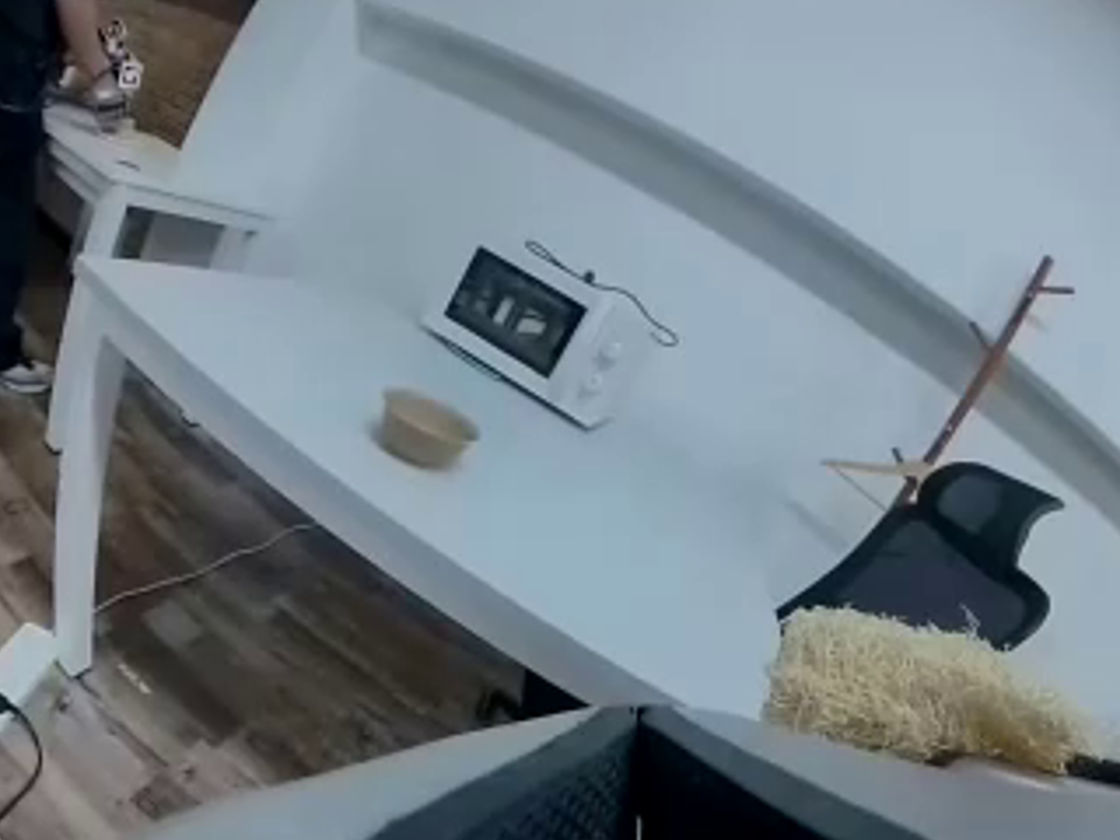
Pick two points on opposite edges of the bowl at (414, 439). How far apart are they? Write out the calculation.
True span ≈ 9.0 cm
Edges: (383, 414), (464, 449)
Apparent span = √((464 - 383)² + (449 - 414)²) = 88 px
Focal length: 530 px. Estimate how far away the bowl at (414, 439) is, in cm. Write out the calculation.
Depth = focal length × true span / apparent span = 530 × 9.0 / 88 = 54.2 cm
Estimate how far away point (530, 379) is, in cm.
102.7
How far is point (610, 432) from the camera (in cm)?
119.9
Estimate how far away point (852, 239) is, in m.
1.238
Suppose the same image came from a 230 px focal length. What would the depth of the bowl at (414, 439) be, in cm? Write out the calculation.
Depth = focal length × true span / apparent span = 230 × 9.0 / 88 = 23.5 cm
